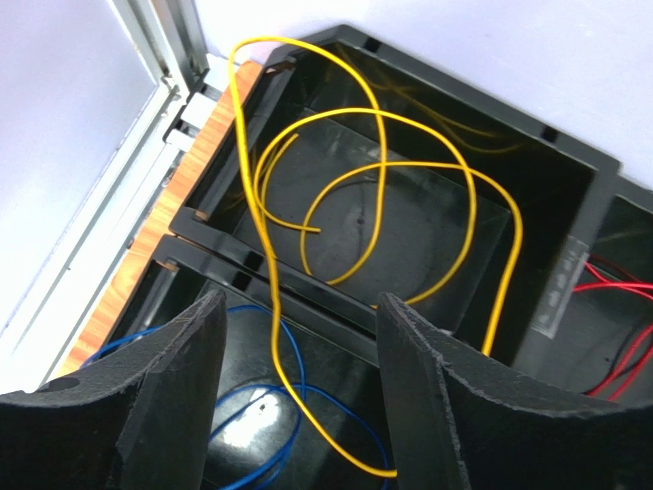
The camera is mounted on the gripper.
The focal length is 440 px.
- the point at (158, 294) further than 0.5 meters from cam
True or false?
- false
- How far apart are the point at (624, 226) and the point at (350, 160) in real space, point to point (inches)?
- 5.9 inches
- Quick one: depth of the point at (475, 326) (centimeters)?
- 24.0 centimeters
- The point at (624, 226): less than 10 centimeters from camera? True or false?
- false
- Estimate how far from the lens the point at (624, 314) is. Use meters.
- 0.280 meters
